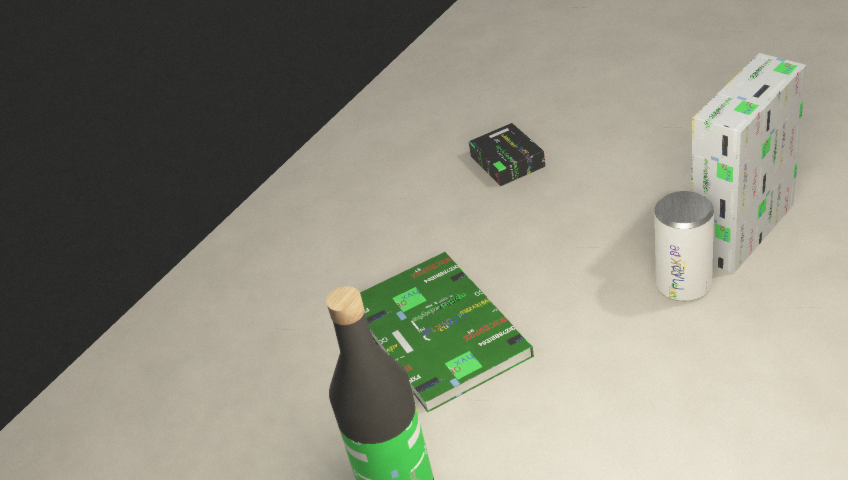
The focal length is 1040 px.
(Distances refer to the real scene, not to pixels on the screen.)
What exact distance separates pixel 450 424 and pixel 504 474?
9.3cm

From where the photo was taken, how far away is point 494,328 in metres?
1.23

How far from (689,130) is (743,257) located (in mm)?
288

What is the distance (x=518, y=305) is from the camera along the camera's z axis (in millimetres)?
1283

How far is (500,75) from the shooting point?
1.69 m

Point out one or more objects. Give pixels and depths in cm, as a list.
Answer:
- bottle (373, 400): 93.5 cm
- book (442, 330): 124.5 cm

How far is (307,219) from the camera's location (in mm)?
1479

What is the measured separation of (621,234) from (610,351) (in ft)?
0.67

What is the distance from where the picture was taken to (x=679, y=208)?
118.6 centimetres

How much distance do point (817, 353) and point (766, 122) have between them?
26.3 centimetres

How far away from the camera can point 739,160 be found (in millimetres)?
1155

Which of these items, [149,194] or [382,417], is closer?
[382,417]

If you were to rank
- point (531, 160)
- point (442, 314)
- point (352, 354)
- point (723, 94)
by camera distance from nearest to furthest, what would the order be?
point (352, 354) → point (723, 94) → point (442, 314) → point (531, 160)

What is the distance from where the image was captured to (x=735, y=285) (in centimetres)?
125.1

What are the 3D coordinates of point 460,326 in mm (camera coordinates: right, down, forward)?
(44, 103, 1246)

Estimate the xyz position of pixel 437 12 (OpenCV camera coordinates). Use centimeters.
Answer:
(4.7, -78.5, 360.3)

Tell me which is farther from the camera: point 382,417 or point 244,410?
point 244,410

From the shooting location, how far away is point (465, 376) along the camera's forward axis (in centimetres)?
118.5
